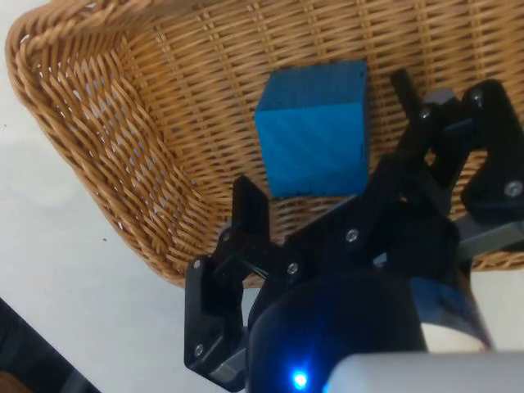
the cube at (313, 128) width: 5.0 cm.
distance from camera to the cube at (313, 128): 22.7 cm.
